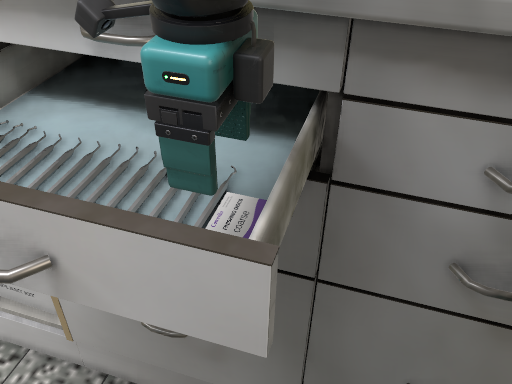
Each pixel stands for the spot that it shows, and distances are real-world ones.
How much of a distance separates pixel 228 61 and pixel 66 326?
0.828 m

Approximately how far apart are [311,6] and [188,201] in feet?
0.715

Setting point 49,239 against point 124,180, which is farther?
point 124,180

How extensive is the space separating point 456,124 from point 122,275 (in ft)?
1.136

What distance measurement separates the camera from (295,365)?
805 mm

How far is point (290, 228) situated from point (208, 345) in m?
0.340

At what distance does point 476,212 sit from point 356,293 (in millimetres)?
204

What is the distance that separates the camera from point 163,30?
0.308 metres

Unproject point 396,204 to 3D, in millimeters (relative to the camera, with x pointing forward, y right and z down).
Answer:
(556, 162, 14)

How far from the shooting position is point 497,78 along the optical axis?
1.449 feet

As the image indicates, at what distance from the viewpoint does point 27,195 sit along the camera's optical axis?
14.30 inches

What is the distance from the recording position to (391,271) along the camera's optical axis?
0.618 m

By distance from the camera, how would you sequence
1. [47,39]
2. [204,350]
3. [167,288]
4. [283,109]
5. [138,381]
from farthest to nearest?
1. [138,381]
2. [204,350]
3. [283,109]
4. [47,39]
5. [167,288]

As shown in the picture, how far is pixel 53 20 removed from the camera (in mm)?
552

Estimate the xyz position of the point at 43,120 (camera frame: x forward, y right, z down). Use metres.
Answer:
(0.624, -0.275, -0.093)

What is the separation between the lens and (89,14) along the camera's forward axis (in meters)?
0.360

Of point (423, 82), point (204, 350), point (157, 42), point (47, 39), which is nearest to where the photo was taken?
point (157, 42)

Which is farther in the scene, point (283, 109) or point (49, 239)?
point (283, 109)

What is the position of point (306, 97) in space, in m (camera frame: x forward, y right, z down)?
(0.688, 0.072, -0.135)

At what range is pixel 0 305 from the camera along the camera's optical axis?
1052mm

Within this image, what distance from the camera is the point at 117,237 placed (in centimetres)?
34.4

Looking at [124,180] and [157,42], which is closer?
[157,42]

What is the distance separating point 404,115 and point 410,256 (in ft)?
0.633
